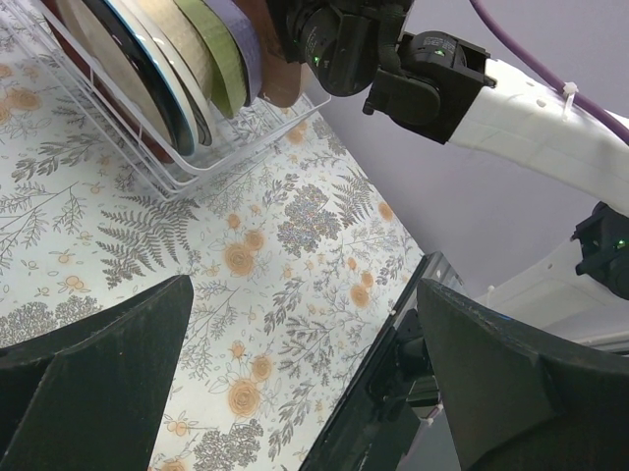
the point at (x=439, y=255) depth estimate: 32.6 inches
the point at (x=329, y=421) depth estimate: 19.7 inches
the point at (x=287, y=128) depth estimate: 26.2 inches
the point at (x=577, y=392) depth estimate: 2.4 inches
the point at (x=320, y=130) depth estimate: 29.2 inches
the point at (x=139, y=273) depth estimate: 16.7 inches
